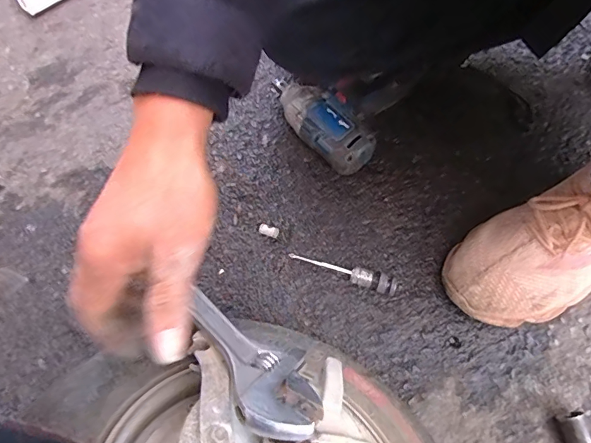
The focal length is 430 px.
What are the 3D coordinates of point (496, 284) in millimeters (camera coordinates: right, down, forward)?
(204, 64, 437)

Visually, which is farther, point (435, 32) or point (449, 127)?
point (449, 127)

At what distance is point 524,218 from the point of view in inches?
17.69

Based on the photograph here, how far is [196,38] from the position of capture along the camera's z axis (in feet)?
0.810

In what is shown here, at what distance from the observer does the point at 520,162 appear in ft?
1.745

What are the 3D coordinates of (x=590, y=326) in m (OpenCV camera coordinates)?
(0.322, 0.115, 0.472)

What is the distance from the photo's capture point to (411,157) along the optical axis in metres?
0.540

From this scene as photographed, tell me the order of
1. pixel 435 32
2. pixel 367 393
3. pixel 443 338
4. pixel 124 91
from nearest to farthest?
1. pixel 367 393
2. pixel 435 32
3. pixel 443 338
4. pixel 124 91

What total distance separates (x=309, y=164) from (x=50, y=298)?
34.3 centimetres

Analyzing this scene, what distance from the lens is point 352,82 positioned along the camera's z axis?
0.520m

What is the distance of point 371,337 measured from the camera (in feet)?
1.568

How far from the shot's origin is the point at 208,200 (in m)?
0.267

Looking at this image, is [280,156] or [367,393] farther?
[280,156]

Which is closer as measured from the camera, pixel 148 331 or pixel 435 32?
pixel 148 331

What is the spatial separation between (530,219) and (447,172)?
0.117 m

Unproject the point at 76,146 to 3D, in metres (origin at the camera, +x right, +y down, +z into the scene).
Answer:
(-0.287, -0.098, 0.565)

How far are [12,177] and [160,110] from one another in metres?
0.409

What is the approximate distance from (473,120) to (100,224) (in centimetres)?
47.2

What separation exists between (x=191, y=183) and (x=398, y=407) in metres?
0.273

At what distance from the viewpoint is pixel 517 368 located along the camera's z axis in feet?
1.514

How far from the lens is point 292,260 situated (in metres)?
0.505

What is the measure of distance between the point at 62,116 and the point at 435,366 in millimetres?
560

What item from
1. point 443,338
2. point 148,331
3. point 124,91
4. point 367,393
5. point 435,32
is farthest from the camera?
point 124,91
